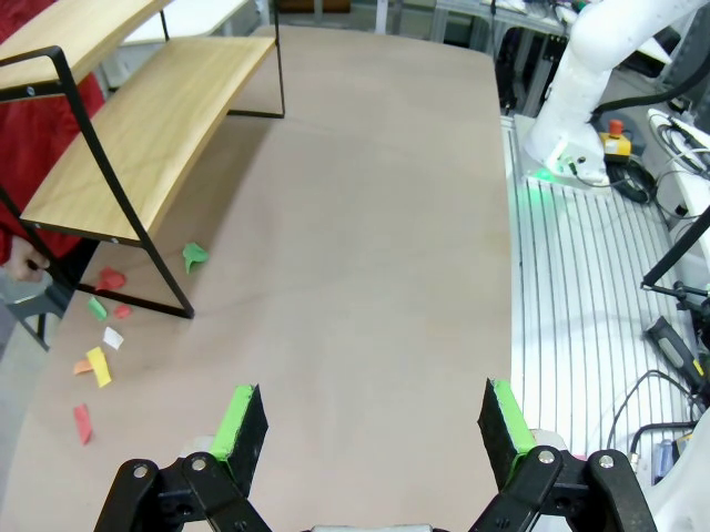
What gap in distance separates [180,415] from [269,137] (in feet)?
1.52

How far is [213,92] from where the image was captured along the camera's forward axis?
1.506ft

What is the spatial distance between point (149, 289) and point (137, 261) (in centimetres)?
5.7

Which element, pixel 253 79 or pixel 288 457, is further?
pixel 253 79

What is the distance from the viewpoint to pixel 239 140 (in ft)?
2.11

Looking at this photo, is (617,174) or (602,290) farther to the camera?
(617,174)

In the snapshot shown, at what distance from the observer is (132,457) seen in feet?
1.22

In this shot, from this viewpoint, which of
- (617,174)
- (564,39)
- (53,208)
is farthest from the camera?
(564,39)

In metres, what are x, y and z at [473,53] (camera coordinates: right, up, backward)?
(0.279, 0.543, -0.867)

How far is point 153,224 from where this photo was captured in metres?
0.35

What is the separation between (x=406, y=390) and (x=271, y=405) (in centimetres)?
15.2

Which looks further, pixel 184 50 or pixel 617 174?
pixel 617 174

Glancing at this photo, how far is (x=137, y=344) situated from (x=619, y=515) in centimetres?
51.0

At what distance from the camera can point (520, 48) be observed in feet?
6.52

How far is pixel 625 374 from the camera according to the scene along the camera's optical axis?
0.60 m

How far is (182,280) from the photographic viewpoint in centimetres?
49.7

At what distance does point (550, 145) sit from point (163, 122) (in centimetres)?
77.6

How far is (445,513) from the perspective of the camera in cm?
36.7

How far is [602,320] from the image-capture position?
2.165 feet

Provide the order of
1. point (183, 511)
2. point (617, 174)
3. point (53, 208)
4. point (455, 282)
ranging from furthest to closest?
point (617, 174)
point (455, 282)
point (53, 208)
point (183, 511)

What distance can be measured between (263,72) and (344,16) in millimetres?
2637

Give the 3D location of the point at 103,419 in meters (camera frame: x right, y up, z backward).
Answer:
(-0.307, -0.175, -0.391)

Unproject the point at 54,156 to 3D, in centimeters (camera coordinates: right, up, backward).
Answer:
(-50.8, 19.4, -51.3)
